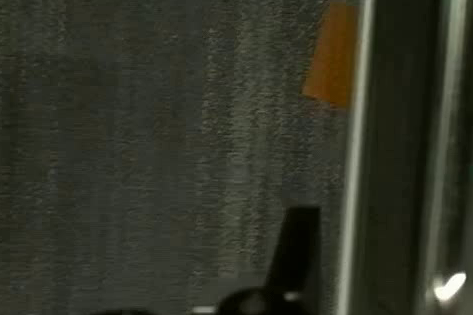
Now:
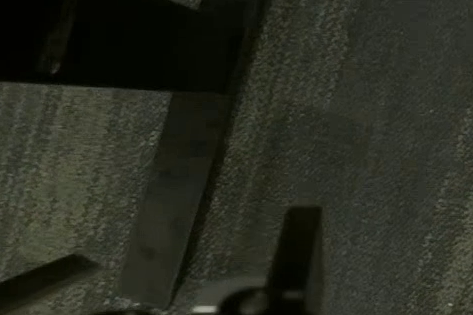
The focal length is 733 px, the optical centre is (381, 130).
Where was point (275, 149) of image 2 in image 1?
[14, 107]
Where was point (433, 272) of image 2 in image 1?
[211, 191]
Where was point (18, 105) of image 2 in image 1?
out of view
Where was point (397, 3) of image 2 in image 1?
out of view
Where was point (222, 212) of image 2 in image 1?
out of view
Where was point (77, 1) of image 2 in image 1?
out of view
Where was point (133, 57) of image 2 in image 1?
out of view
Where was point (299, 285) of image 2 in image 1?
on the gripper
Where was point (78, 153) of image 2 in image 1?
out of view
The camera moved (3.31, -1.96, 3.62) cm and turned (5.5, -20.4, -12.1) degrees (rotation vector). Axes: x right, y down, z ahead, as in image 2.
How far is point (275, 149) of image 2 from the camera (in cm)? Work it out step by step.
In image 1: (14, 107)
Lens distortion: small
Without the rotation = (14, 107) rotated by (-5.5, 20.4, 12.1) degrees = (305, 134)
Disparity in x = 305 - 275 = 30 px
Pixels from centre = 305 - 381 = -76 px
Depth = (focal length * move right - pixels from centre * move ahead) / disparity = (733 * 3.31 - (-76) * 3.62) / 30 = (2426.23 - (-275.12)) / 30 = 2701.35 / 30 = 90.0 cm
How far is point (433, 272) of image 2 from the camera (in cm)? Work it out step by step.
In image 1: (211, 191)
Lens distortion: small
Without the rotation = (211, 191) rotated by (-5.5, 20.4, 12.1) degrees = (457, 252)
Disparity in x = 457 - 433 = 24 px
Pixels from centre = 457 - 381 = 76 px
Depth = (focal length * move right - pixels from centre * move ahead) / disparity = (733 * 3.31 - 76 * 3.62) / 24 = (2426.23 - 275.12) / 24 = 2151.11 / 24 = 89.6 cm
